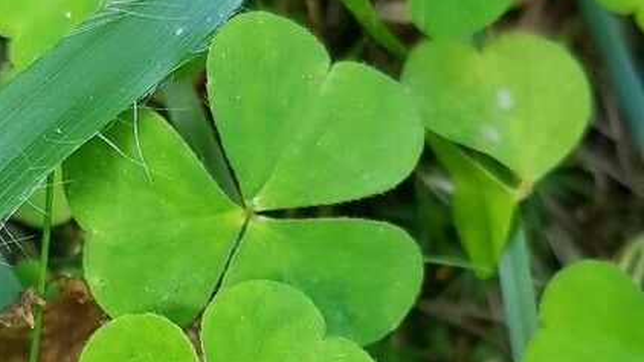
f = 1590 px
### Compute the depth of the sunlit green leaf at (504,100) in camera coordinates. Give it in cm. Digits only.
13.2

